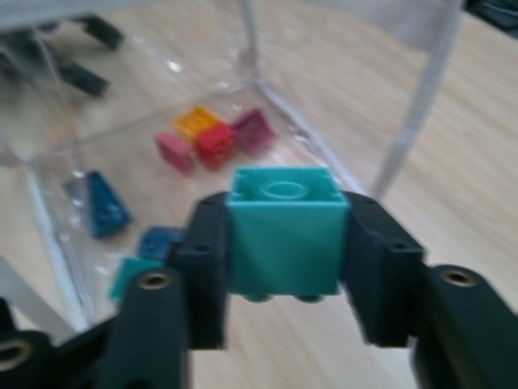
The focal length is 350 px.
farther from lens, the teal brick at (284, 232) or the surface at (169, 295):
teal brick at (284, 232)
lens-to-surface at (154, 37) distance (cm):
42.9
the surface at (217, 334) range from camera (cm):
7.5
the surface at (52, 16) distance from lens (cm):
9.9
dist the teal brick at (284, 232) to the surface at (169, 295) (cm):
3.8
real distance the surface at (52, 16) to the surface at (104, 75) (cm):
32.3
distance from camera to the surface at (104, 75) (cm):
38.9
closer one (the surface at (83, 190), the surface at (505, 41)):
surface at (83, 190)
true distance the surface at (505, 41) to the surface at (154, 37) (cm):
43.3
